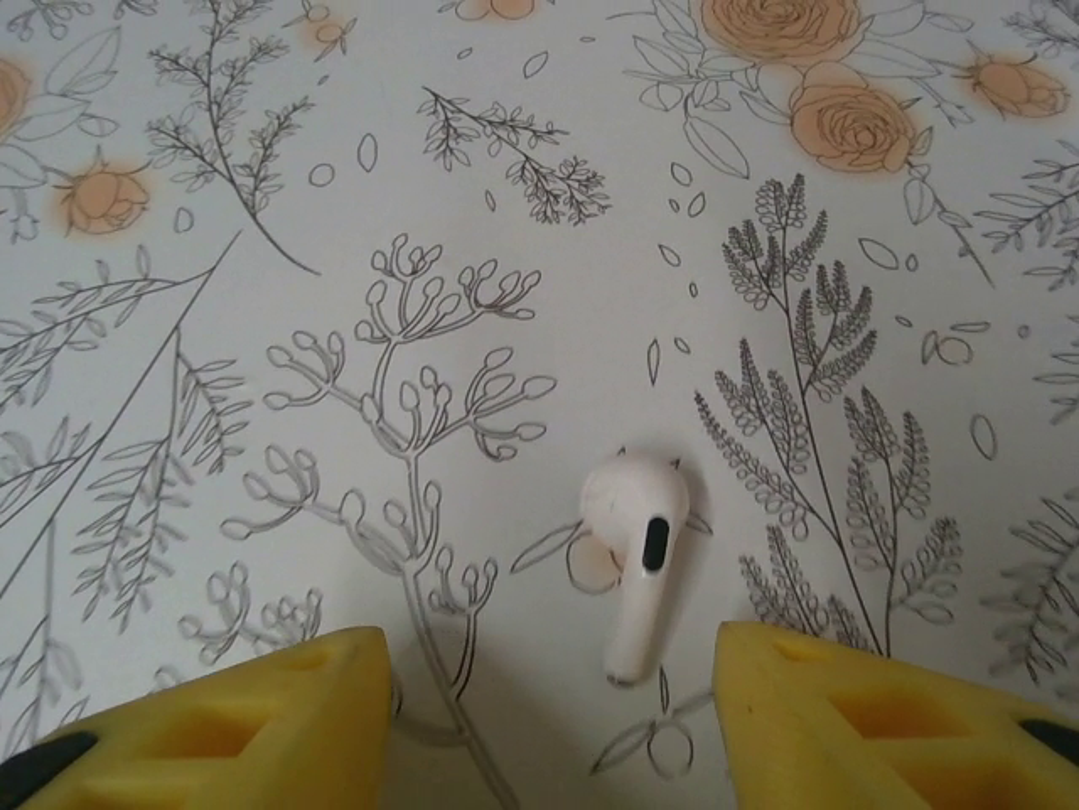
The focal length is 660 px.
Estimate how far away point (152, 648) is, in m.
0.101
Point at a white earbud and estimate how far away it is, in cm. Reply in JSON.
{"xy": [634, 498], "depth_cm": 10.3}
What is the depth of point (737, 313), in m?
0.123
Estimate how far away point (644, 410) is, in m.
0.115
